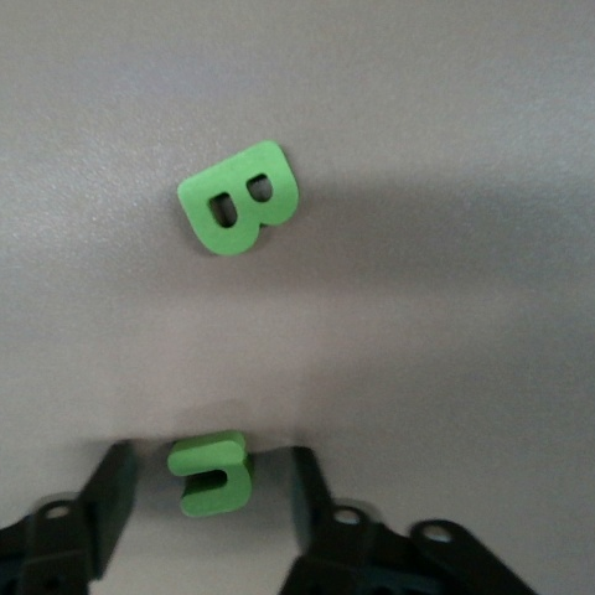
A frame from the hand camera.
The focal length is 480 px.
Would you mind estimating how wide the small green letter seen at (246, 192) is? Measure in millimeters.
roughly 22 millimeters
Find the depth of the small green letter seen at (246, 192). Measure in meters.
0.132 meters, roughly.
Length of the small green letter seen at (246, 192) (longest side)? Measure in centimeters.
Maybe 3.1 centimeters.
